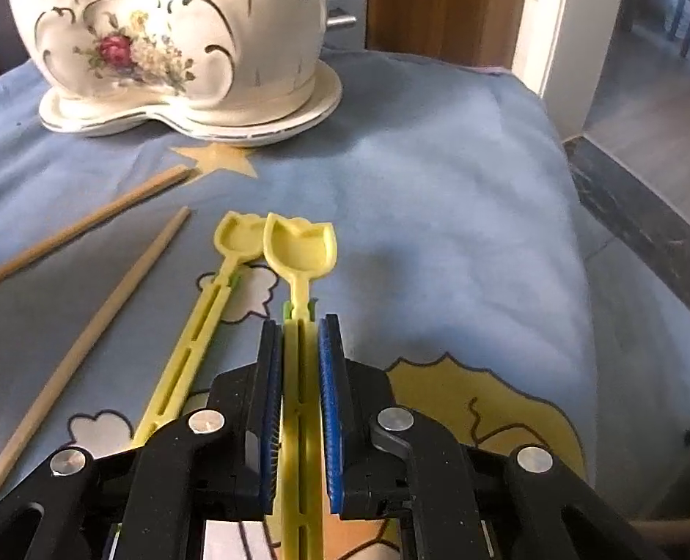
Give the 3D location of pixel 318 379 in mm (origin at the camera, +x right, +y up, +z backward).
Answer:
(-6, -25, -114)

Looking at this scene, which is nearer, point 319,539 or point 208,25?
point 319,539

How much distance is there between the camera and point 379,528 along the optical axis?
119 mm

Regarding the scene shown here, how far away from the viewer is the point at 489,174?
0.707 ft

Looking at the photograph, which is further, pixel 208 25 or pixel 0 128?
pixel 0 128

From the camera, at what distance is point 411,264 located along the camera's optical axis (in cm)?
18.1

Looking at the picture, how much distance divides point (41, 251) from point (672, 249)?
1176mm

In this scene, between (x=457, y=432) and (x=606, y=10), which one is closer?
(x=457, y=432)

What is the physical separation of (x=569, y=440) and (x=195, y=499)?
122mm

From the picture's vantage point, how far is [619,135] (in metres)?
1.184

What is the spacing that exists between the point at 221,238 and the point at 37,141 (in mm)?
157

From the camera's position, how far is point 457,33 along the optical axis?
0.810m

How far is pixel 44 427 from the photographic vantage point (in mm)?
126

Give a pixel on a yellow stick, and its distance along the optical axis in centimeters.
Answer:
(301, 399), 11.1 centimeters

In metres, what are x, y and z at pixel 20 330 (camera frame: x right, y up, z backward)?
(-0.129, -0.025, -0.148)

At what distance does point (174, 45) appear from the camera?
0.534 ft

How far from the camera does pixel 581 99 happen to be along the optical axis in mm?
1034

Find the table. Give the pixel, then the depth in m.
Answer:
[449,209], 0.201 m

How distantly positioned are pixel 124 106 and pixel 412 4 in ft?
2.247

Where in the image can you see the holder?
(171, 48)
